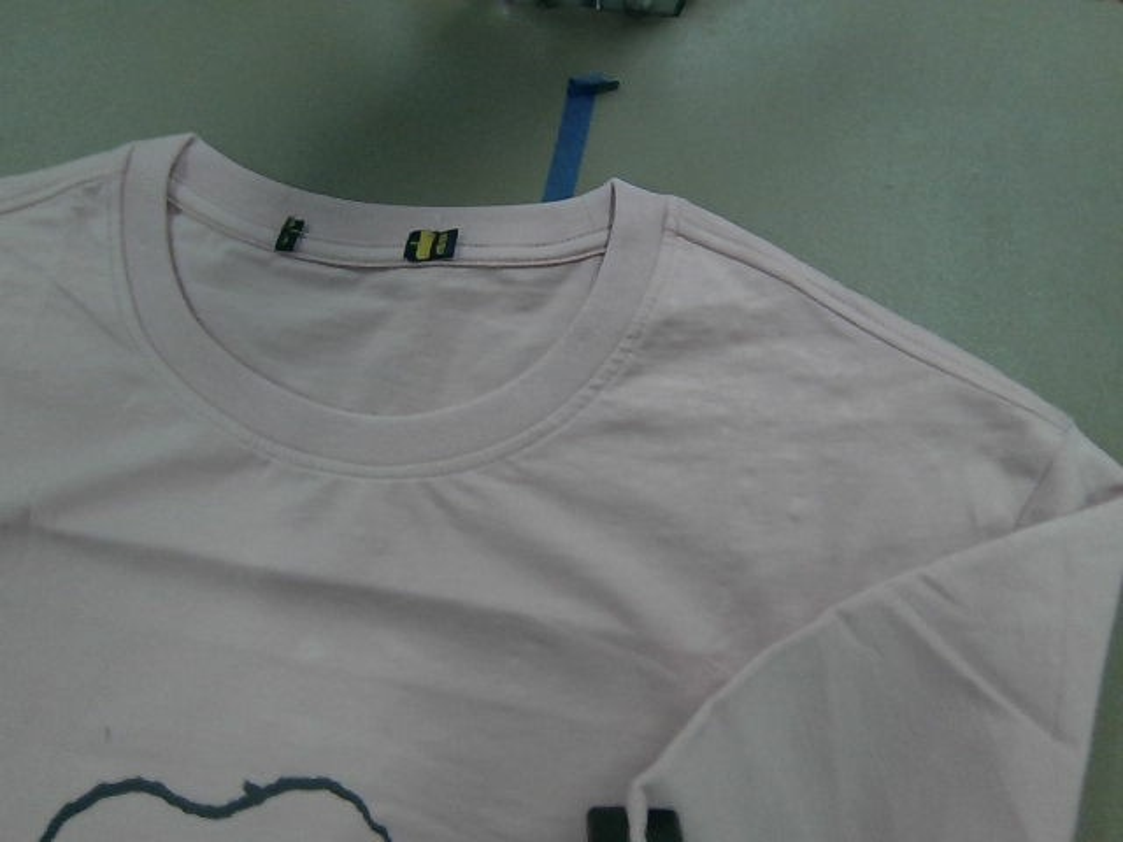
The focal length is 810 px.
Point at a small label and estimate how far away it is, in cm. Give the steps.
Pixel: (427, 246)
Endpoints: (406, 245), (455, 245)
Size in the image = 455 - 406 = 49 px
Physical size ≈ 1.7 cm
Distance = focal length · physical size / size in the image = 810 · 1.7 / 49 = 28.1 cm
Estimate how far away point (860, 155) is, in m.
0.27
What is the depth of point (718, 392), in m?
0.25
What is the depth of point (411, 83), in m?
0.29
